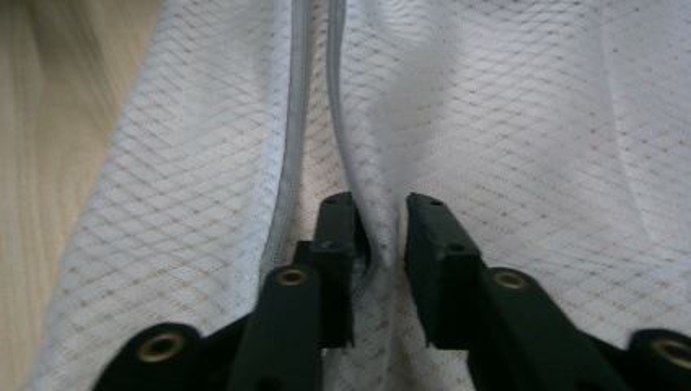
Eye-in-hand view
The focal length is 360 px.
does the spot at [312, 96] sit closer to the lens than the spot at [92, 238] does No
Relative to the spot at [409, 243], how far back does the spot at [553, 109] sit? About 30 mm
Please report the distance between the lens and the spot at [90, 41]. About 152 mm
Camera distance of the spot at [455, 101]? About 123 mm
Need depth of the spot at [647, 271] from the camera. About 91 mm
Tell me how far it is between the spot at [90, 41] and the spot at [647, 271]. About 215 mm
Q: distance between the spot at [409, 243] and the spot at [92, 238]? About 84 mm
